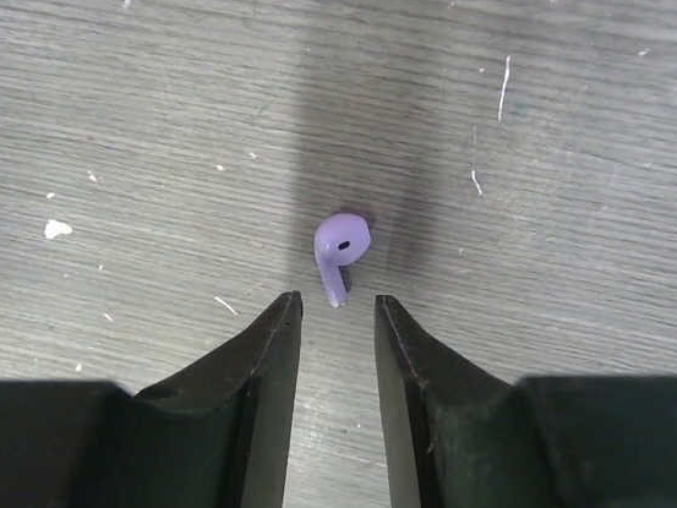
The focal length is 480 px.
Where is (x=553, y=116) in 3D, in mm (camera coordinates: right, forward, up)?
(58, 128, 37)

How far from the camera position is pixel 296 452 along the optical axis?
7.90 inches

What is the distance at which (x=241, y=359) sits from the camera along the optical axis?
0.09 metres

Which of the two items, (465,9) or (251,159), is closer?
(465,9)

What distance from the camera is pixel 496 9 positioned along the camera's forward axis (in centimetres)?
11.8

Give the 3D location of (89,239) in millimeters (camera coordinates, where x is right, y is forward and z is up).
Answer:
(-87, 168, 5)

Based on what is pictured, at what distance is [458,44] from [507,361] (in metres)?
0.10

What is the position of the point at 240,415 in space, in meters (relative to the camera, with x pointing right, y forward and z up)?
(-0.014, 0.069, -0.023)

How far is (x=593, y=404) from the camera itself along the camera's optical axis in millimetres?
33

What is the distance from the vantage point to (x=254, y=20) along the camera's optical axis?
0.420ft

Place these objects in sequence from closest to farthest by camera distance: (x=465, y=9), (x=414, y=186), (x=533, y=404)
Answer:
(x=533, y=404), (x=465, y=9), (x=414, y=186)

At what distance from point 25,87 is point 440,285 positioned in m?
0.14

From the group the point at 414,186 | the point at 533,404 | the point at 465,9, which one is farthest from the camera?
the point at 414,186

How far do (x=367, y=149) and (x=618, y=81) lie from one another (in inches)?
2.66

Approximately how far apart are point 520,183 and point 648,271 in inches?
1.92

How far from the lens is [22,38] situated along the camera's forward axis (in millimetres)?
139

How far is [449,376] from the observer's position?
0.08m

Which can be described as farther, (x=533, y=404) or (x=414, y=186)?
(x=414, y=186)

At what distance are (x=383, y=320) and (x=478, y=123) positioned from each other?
60mm

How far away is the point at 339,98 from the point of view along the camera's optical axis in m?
0.13

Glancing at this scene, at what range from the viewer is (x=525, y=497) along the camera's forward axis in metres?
0.04

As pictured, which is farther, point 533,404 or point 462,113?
point 462,113

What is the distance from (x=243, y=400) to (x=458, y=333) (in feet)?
0.35
